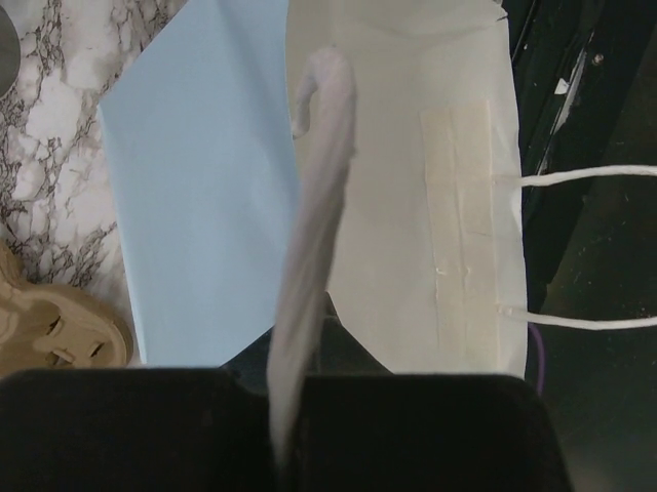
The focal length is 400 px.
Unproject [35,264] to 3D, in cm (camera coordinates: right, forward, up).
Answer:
(-28.1, 37.7, -1.3)

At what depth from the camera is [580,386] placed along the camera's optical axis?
1.506 feet

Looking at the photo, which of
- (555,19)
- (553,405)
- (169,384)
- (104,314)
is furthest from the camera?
(553,405)

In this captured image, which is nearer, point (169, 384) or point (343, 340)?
point (169, 384)

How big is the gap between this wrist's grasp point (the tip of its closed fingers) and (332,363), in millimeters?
67

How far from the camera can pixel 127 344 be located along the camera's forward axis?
1.146 ft

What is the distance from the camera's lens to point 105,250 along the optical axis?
382mm

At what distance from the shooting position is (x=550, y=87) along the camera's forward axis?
40.2cm

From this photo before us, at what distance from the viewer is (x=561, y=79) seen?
0.401 metres

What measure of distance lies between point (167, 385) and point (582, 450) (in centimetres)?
58.5

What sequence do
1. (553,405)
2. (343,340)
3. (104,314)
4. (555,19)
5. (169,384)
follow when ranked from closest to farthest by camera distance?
(169,384) < (343,340) < (104,314) < (555,19) < (553,405)

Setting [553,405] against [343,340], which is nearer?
[343,340]

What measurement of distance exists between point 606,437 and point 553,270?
0.733 feet

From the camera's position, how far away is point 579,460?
475 millimetres

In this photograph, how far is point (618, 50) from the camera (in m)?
0.401

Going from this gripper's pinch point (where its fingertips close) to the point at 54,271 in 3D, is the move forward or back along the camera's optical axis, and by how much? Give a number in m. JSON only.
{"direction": "forward", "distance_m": 0.231}

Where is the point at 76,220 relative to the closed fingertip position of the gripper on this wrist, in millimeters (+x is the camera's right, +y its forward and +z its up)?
(-234, 226, 47)

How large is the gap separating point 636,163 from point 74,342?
1.953 ft

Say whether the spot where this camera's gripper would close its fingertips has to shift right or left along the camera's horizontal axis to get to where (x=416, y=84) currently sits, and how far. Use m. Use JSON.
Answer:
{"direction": "right", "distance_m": 0.042}

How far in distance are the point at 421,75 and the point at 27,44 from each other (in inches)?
14.50

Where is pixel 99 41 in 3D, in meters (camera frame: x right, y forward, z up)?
(-0.206, 0.353, 0.186)

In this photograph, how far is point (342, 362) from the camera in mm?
84

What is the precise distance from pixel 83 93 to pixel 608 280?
564 millimetres

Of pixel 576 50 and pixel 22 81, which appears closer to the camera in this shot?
pixel 22 81

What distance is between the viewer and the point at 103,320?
1.107 feet

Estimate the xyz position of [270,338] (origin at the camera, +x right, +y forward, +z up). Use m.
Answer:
(-0.015, 0.098, -0.021)

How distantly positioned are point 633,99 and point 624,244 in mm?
151
